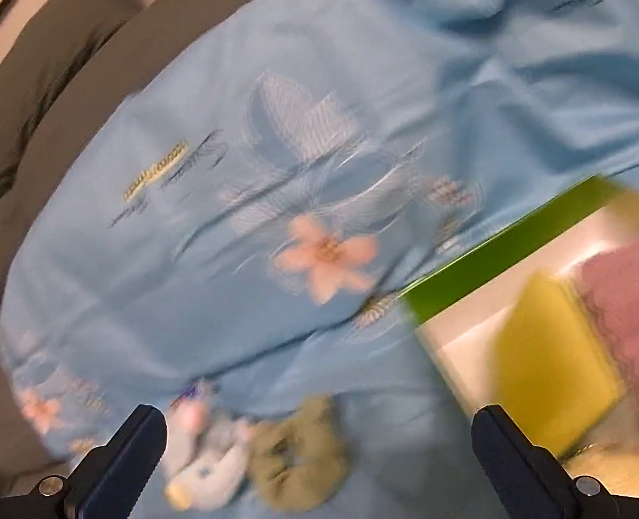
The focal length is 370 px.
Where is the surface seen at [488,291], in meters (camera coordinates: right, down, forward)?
(0.130, 0.023, 0.263)

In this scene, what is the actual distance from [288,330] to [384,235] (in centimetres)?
14.7

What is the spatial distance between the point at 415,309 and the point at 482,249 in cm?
6.6

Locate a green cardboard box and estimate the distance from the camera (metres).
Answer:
[495,256], 0.250 metres

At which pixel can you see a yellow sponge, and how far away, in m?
(555, 365), 0.148 m

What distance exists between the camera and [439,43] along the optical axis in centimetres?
30.0

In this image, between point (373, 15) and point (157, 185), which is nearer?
point (373, 15)

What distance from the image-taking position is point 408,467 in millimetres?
223

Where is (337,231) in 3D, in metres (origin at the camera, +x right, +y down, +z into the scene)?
(0.017, -0.026, 0.340)

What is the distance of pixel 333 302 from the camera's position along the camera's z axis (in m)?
0.371

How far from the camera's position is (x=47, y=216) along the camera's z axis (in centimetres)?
41.9

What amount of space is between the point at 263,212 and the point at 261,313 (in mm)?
111

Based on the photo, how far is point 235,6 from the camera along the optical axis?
1.326 feet

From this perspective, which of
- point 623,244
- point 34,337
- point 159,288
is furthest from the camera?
point 34,337

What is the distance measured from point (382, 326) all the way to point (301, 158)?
7.12 inches

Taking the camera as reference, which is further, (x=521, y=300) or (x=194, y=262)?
(x=194, y=262)

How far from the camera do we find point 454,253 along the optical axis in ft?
1.198

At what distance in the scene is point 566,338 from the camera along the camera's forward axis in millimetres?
148

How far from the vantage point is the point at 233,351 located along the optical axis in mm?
418
